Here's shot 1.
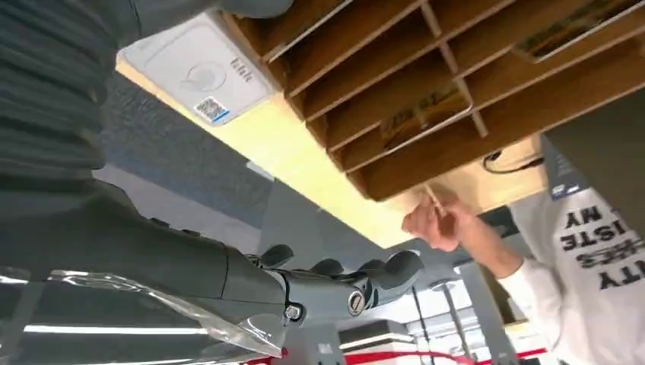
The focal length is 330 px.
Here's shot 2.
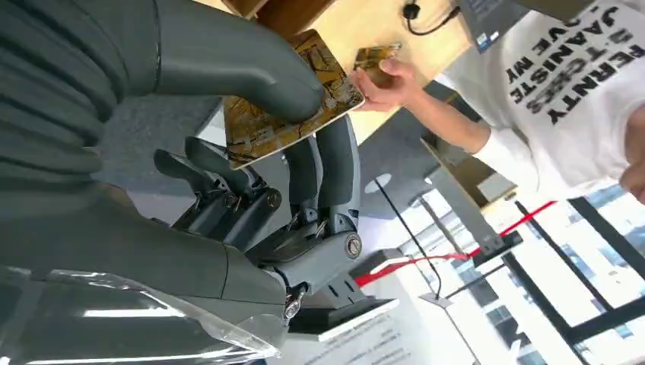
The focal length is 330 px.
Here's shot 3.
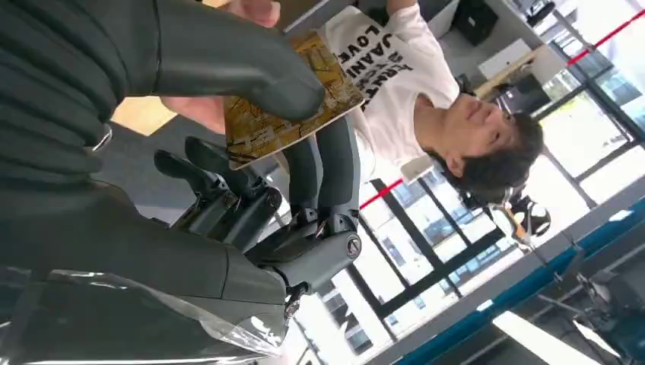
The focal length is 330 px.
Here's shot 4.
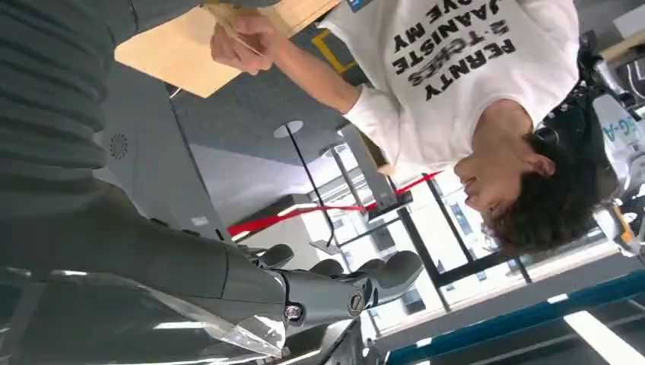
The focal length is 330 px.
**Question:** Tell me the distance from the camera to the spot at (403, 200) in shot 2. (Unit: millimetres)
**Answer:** about 3827 mm

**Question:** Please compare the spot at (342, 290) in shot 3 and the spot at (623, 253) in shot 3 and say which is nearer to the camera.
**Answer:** the spot at (623, 253) in shot 3

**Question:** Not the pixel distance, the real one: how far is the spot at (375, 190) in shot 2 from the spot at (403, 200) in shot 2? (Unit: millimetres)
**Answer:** about 761 mm

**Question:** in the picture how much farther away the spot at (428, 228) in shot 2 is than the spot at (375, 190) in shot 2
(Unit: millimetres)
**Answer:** about 1145 mm

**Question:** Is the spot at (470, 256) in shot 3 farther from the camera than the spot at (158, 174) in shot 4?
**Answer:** yes

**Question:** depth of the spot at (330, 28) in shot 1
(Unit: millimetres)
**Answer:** about 222 mm

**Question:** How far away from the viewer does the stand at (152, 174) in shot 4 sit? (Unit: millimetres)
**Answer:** about 1052 mm

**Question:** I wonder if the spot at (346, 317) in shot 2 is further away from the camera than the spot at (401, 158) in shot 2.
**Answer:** no

